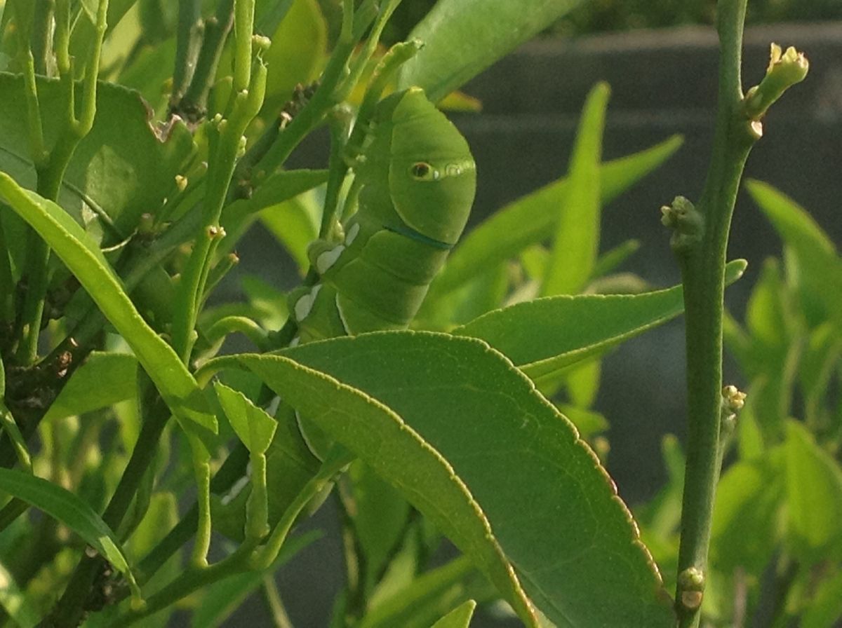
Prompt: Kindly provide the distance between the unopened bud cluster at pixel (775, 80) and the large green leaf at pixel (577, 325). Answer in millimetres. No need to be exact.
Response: 28 mm

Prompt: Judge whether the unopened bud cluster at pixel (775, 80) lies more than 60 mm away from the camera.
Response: yes

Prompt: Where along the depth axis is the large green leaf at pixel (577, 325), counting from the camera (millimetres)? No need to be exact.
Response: 135 mm

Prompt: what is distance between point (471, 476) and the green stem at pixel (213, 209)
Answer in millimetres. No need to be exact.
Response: 29 mm

